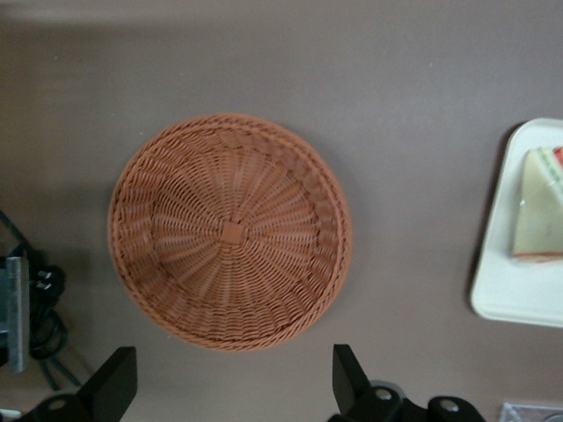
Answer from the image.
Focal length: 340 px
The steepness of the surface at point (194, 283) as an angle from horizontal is 3 degrees.
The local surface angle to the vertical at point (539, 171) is 89 degrees.
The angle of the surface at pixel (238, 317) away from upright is 42 degrees.
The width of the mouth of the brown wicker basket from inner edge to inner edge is 27 centimetres.
